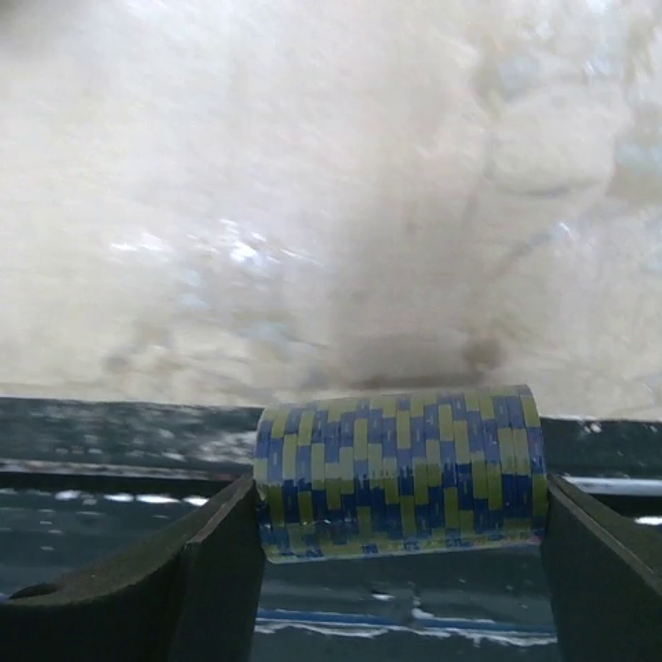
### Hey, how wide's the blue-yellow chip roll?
36 mm

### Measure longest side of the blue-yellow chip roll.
63 mm

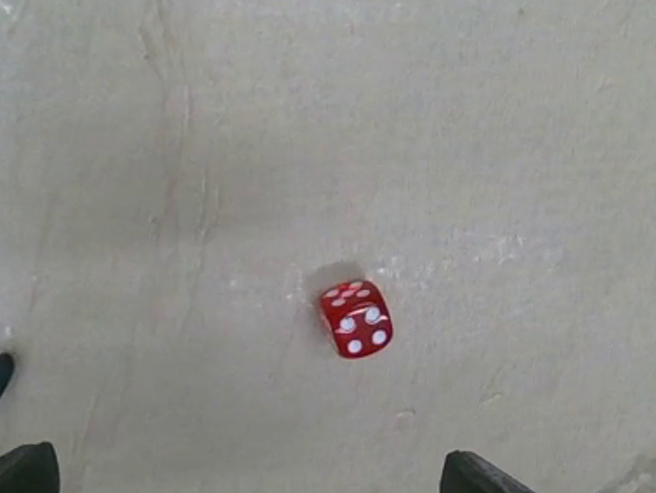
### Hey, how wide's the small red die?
17 mm

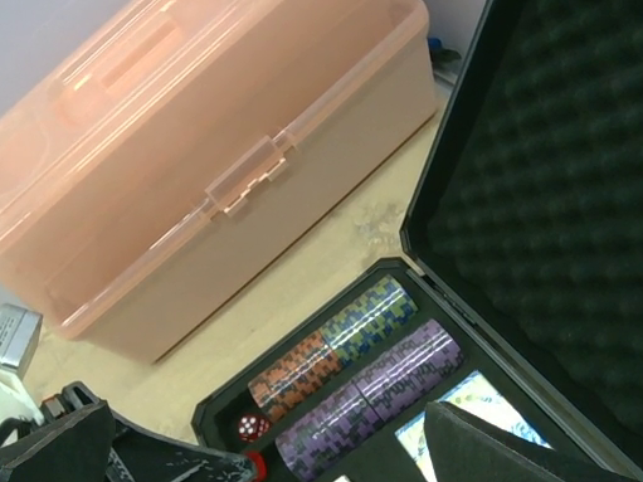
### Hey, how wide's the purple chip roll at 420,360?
36 mm

